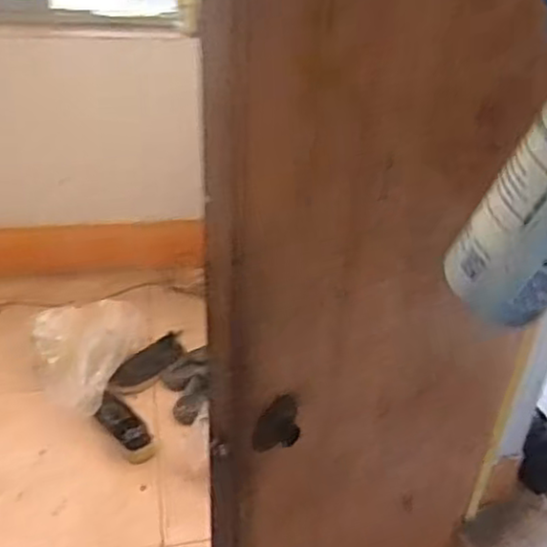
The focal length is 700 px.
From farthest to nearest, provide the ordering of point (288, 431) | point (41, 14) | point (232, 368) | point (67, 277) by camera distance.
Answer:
point (67, 277)
point (41, 14)
point (288, 431)
point (232, 368)

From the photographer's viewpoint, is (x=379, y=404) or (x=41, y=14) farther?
(x=41, y=14)

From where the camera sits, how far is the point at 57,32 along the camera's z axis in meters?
2.48

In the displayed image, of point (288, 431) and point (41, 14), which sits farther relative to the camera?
point (41, 14)

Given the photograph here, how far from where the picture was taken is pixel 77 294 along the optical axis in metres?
2.66

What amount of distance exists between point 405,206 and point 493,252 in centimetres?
35.1

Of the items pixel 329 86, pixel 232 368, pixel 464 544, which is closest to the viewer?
pixel 329 86

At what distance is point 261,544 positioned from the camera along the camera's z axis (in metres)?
0.87

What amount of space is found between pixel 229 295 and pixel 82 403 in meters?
1.63

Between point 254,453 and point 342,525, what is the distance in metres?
0.44

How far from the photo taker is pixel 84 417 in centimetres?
210.6

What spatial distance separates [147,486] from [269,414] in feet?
4.37

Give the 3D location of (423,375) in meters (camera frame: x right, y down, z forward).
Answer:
(0.215, 0.146, 0.972)

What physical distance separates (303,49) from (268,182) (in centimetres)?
10.5

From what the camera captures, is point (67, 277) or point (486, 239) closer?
point (486, 239)

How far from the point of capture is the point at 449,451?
1.43 metres

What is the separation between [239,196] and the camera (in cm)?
55.2

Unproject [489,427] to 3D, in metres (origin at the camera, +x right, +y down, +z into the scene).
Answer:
(0.502, 0.359, 1.561)

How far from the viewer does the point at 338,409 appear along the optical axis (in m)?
0.84

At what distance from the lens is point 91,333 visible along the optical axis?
7.407 feet

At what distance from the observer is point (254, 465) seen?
2.482 ft

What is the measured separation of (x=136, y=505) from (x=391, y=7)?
1.64m

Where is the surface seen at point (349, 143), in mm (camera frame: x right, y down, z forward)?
(69, -115, 620)
